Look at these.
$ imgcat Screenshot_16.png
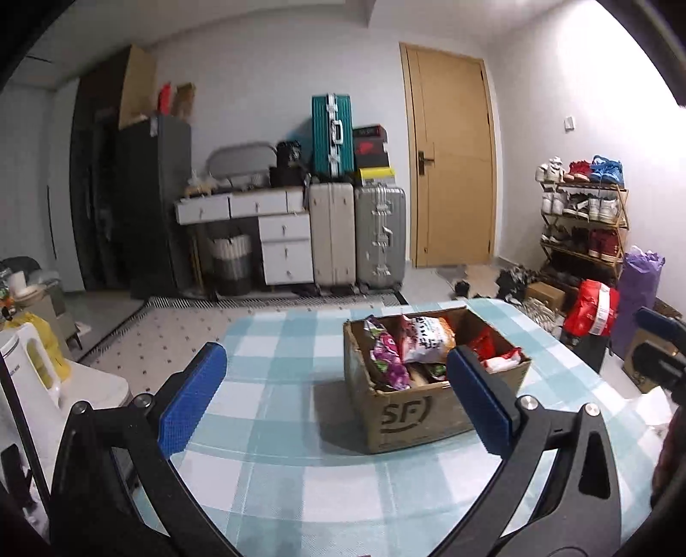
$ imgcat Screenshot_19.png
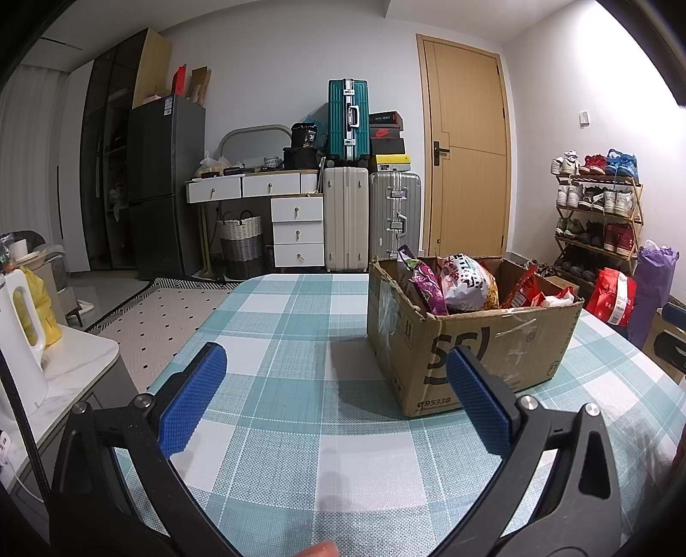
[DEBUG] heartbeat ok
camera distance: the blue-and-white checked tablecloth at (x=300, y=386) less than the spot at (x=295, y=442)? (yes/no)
No
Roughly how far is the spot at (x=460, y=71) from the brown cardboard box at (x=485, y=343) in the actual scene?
Around 2.78 meters
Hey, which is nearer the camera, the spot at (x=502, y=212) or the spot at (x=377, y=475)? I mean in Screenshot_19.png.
The spot at (x=377, y=475)
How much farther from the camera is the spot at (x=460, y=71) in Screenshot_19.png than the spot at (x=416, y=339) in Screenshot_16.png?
1.50 meters
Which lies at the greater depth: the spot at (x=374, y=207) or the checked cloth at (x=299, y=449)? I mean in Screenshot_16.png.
The spot at (x=374, y=207)
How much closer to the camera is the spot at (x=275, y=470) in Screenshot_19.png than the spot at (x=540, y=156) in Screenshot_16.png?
1.45 meters
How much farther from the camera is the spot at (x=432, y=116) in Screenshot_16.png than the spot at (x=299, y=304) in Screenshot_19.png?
1.60 meters
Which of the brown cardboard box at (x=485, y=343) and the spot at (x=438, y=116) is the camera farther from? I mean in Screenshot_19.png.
The spot at (x=438, y=116)
